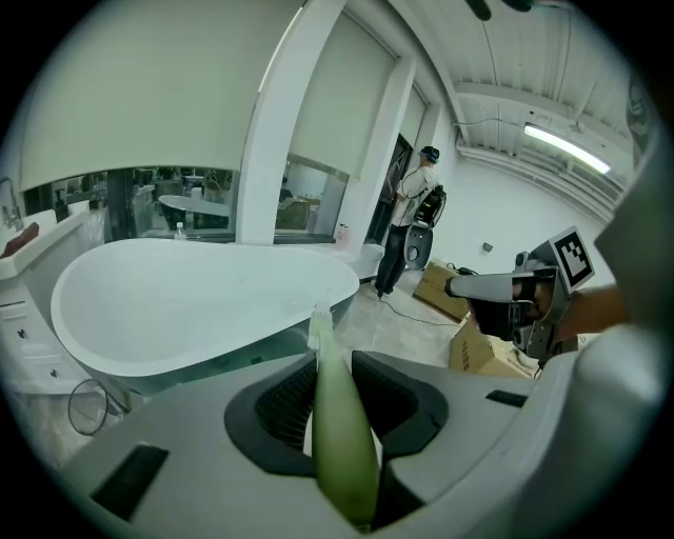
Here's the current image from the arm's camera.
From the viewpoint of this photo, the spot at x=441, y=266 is 5.9 ft away.
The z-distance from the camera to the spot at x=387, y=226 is 7.4 ft.
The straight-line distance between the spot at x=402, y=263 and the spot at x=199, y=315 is 5.9 ft.
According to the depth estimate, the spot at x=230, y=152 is 2.2 ft from the camera.
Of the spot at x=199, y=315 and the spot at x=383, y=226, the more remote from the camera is the spot at x=383, y=226.
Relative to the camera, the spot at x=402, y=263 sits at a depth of 5.6 ft.
